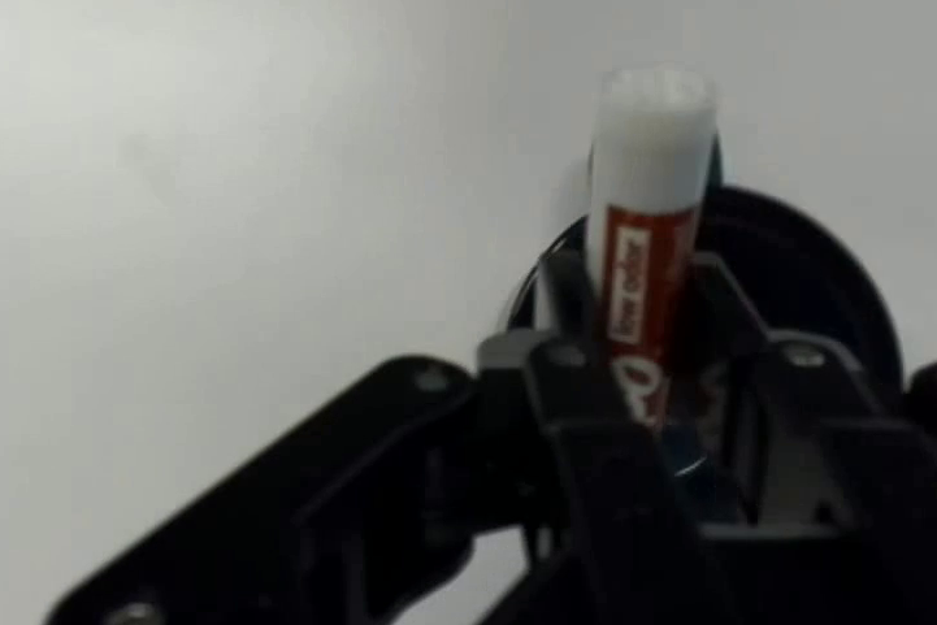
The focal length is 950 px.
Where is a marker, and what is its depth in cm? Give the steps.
Pixel: (656, 113)
Endpoints: (586, 232), (692, 251)
Size in pixels = sqrt((692 - 586)^2 + (251 - 232)^2) = 108 px
Real size: about 1.8 cm
Depth = focal length * real size / size in pixels = 950 * 1.8 / 108 = 15.8 cm
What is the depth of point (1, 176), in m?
0.331
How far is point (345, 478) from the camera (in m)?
0.101
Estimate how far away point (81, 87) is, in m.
0.337
